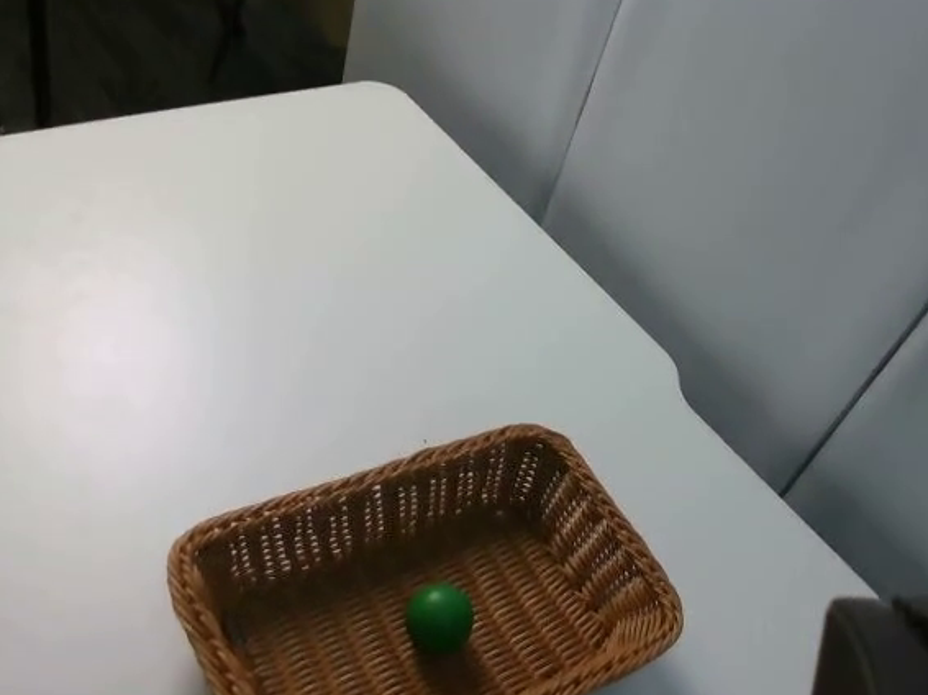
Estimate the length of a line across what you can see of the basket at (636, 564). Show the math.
Real span: about 29.7 cm
Edges: (208, 680), (642, 540)
Apparent span = sqrt((642 - 208)^2 + (680 - 540)^2) = 456 px
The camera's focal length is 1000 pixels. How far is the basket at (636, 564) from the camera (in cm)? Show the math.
Depth = focal length * real span / apparent span = 1000 * 29.7 / 456 = 65.1 cm
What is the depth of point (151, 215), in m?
0.864
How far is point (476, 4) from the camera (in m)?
1.104
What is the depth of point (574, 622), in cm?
70.4
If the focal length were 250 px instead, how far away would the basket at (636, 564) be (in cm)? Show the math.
Depth = focal length * real span / apparent span = 250 * 29.7 / 456 = 16.3 cm
